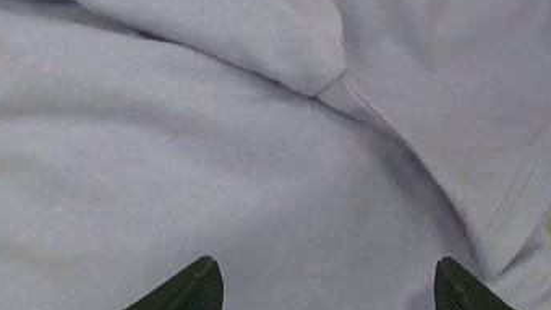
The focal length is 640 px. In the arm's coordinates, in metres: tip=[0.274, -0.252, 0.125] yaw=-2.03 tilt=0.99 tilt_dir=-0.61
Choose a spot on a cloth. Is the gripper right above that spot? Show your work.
Cloth: at (114, 64)
Where the gripper would land: (284, 266)
Offset right in the image ≈ -0.057 m
Offset up in the image ≈ 0.064 m
Image right, in the arm's axes = (cos(yaw), sin(yaw)) = (cos(-2.03), sin(-2.03)) = (-0.443, -0.896)
Image up, in the arm's axes = (-sin(yaw), cos(yaw)) = (0.896, -0.443)
Move = offset right · image right + offset up · image up = -0.057 · (-0.443, -0.896) + 0.064 · (0.896, -0.443) = (0.083, 0.023) m
New position = tip + move = (0.274, -0.252) + (0.083, 0.023) = (0.357, -0.229) m
Length of the move = √(0.083² + 0.023²) = 0.086 m
Lined up (within 0.02 m)? 0.086 ≥ 0.02, so no
